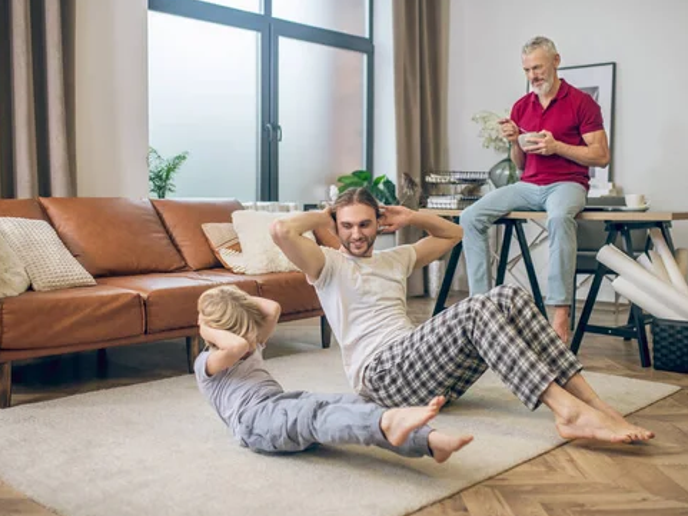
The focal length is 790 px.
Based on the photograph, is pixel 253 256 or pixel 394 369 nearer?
pixel 394 369

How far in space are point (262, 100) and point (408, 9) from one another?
1.49 metres

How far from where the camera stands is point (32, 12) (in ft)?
12.9

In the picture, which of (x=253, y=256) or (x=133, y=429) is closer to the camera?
(x=133, y=429)

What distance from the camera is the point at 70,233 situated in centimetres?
353

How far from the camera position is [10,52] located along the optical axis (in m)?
3.84

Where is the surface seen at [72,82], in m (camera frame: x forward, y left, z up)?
(4.04, 1.40, 0.90)

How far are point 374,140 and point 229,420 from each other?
4276 millimetres

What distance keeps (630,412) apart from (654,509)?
0.91 meters

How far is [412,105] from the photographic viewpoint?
19.7 feet

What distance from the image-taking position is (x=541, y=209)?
367 centimetres

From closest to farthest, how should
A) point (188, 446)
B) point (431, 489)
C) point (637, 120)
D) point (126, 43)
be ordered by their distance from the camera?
point (431, 489), point (188, 446), point (126, 43), point (637, 120)

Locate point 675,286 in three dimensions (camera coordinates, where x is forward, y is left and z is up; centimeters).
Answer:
(342, -145, -13)

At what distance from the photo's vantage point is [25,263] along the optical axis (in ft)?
10.0

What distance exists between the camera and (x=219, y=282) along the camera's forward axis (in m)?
3.41

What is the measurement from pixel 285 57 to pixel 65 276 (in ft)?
9.53

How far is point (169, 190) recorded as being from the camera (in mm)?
4858

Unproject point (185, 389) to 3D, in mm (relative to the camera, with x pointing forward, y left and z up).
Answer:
(3006, 605, -502)

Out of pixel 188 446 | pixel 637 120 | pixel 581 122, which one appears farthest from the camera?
pixel 637 120

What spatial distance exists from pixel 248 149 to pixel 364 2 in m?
1.71

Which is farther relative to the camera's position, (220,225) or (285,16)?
(285,16)

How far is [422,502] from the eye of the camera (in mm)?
1865

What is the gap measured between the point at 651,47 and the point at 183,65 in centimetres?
311
